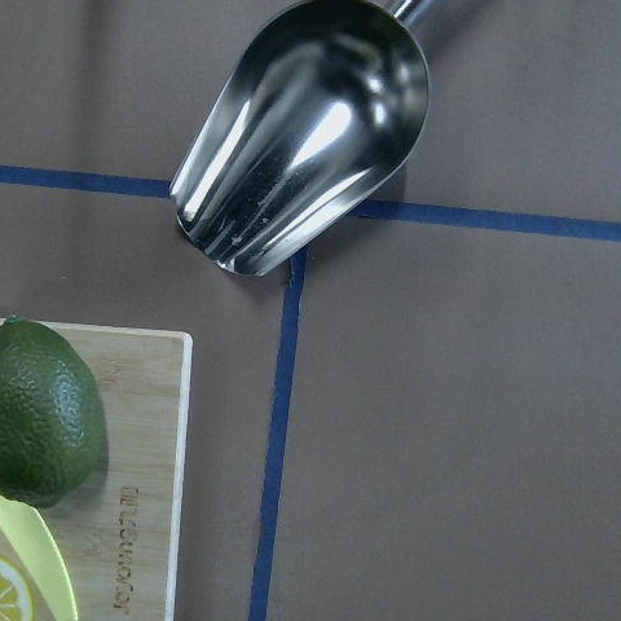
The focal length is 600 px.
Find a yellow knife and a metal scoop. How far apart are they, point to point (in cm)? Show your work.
Yellow knife: pixel (21, 523), depth ~ 33.1 cm
Metal scoop: pixel (317, 117), depth ~ 31.0 cm
Difference across the image ~ 27.1 cm
Depth difference = 33.1 - 31.0 = 2.1 cm
Straight-line distance = sqrt(difference across the image**2 + depth difference**2) = sqrt(27.1**2 + 2.1**2) = 27.2 cm
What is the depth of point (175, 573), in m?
0.338
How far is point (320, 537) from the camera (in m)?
0.337
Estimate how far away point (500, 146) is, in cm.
32.8
